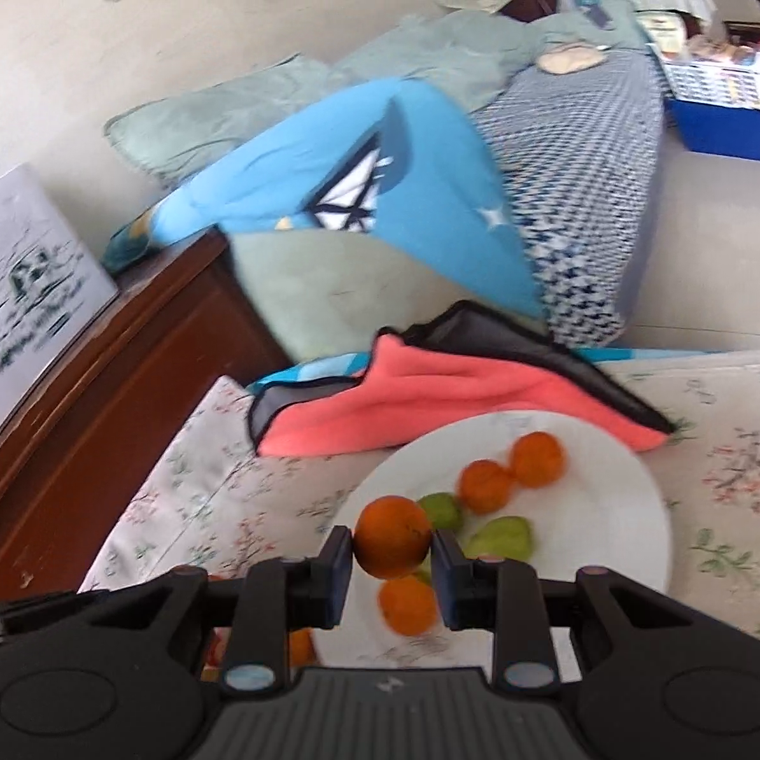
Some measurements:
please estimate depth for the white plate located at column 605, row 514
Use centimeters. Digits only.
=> 23.0
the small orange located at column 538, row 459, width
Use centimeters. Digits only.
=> 3.2
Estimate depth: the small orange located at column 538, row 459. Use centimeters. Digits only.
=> 25.4
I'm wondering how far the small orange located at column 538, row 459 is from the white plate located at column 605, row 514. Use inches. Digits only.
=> 1.9
